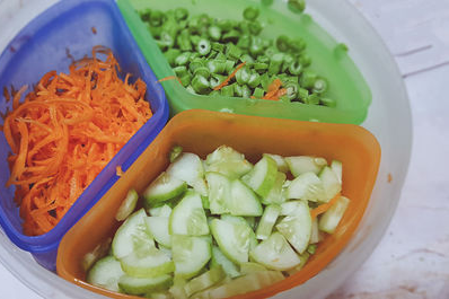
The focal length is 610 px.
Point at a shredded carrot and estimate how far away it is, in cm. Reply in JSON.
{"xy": [68, 134], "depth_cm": 31.0}
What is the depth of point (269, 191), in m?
0.302
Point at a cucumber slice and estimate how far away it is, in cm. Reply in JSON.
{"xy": [296, 225], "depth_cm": 29.6}
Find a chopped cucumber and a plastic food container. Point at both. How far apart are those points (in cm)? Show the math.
Chopped cucumber: pixel (144, 284), depth ~ 28.0 cm
Plastic food container: pixel (252, 146), depth ~ 32.6 cm
Difference across the image ~ 8.4 cm
Depth difference = 32.6 - 28.0 = 4.6 cm
Total distance = sqrt(difference across the image**2 + depth difference**2) = sqrt(8.4**2 + 4.6**2) = 9.6 cm
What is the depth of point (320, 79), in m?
0.344
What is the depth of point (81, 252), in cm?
29.9
